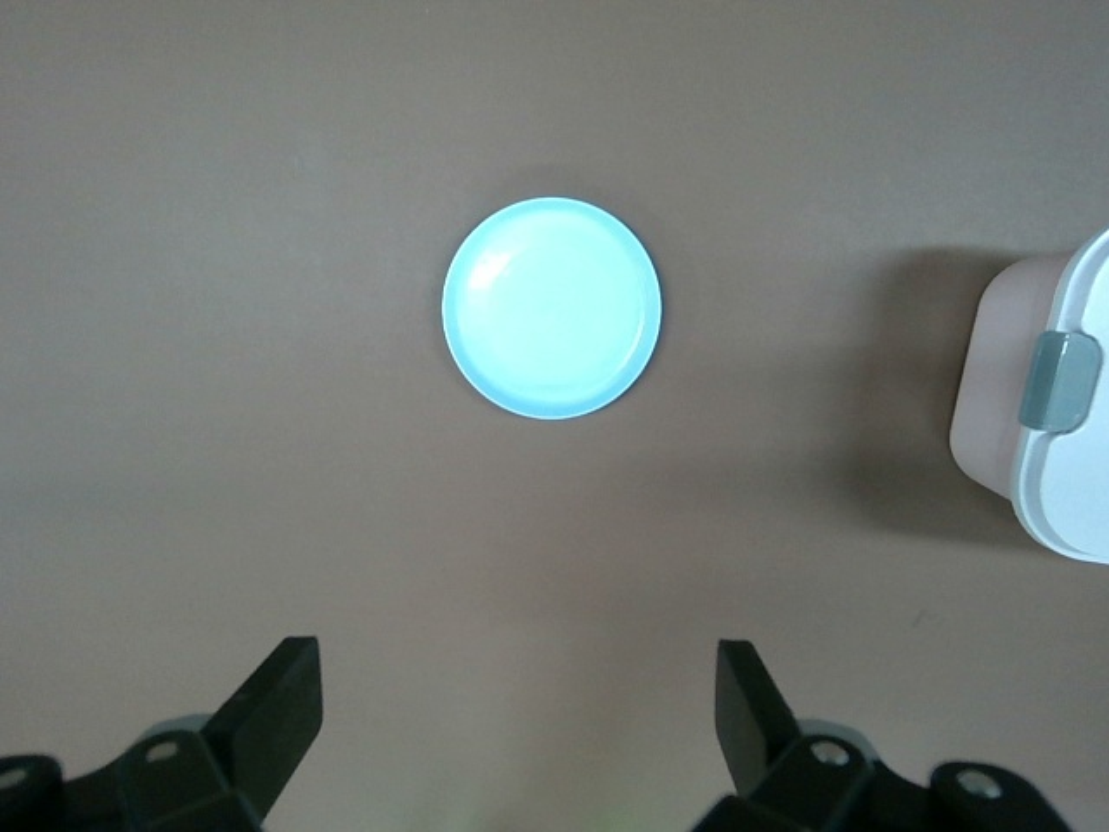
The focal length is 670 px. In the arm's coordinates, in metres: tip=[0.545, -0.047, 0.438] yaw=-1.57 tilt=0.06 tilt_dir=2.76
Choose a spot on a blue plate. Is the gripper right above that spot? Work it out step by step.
Blue plate: pixel (551, 304)
Going straight down, the gripper lands at: (559, 422)
Error right in the picture ≈ -0.004 m
Error up in the picture ≈ 0.104 m
Picture right, in the arm's axes = (cos(yaw), sin(yaw)) = (cos(-1.57), sin(-1.57)) = (0.001, -1.000)
Picture up, in the arm's axes = (-sin(yaw), cos(yaw)) = (1.000, 0.001)
Move = error right × picture right + error up × picture up = -0.004 × (0.001, -1.000) + 0.104 × (1.000, 0.001) = (0.104, 0.004) m
New position = tip + move = (0.545, -0.047) + (0.104, 0.004) = (0.649, -0.043) m
Length of the move = √(0.104² + 0.004²) = 0.104 m
Lined up (within 0.02 m)? 0.104 ≥ 0.02, so no
